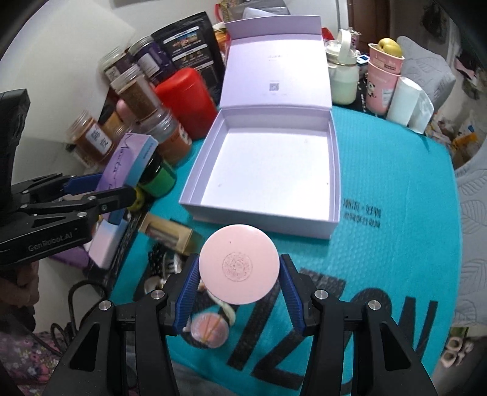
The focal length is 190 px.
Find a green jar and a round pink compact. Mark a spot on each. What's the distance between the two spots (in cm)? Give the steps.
Green jar: at (158, 176), depth: about 32.2 cm
Round pink compact: at (239, 268), depth: about 9.9 cm
Offset across the image: about 17.5 cm
Depth offset = 32.2 - 9.9 = 22.3 cm
Distance = sqrt(offset across the image^2 + depth offset^2) = sqrt(17.5^2 + 22.3^2) = 28.3 cm
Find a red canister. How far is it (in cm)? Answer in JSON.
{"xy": [185, 100], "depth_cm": 31.8}
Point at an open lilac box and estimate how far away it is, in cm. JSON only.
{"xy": [268, 170], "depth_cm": 32.1}
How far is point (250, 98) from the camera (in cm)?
32.7
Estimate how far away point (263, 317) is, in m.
0.222
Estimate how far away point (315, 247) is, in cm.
24.8
